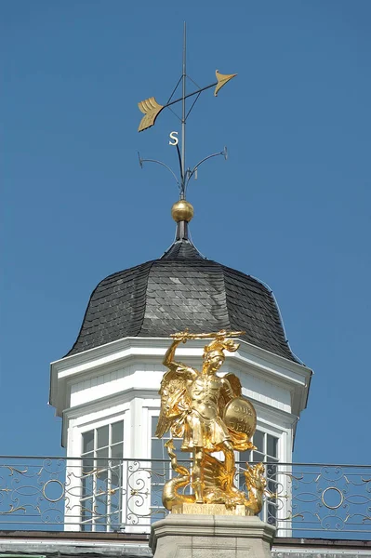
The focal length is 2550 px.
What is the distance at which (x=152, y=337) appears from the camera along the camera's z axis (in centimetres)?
4047

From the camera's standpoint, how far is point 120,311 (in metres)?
41.7

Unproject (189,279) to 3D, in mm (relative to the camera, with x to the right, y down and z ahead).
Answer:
(61, 8, 41688)

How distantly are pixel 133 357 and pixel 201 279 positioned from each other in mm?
2102

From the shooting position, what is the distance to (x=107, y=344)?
4066 cm

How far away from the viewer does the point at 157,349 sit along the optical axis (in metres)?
40.3

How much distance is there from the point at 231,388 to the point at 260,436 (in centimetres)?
608

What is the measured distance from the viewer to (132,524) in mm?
35344

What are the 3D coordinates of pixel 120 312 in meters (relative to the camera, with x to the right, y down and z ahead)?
(-1.06, 0.54, 41.66)

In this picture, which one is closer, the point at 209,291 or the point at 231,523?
the point at 231,523

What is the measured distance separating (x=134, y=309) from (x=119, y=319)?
0.29 metres

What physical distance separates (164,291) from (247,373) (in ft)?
6.93

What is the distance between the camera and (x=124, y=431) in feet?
131

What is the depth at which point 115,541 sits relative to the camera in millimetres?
35219

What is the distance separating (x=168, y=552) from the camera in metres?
32.4

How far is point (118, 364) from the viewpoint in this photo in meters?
40.6

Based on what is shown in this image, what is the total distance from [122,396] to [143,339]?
0.96 m

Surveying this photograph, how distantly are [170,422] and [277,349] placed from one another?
25.0 feet

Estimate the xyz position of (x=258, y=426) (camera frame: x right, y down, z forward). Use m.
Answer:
(1.14, 2.31, 40.03)

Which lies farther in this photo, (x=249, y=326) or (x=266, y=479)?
(x=249, y=326)
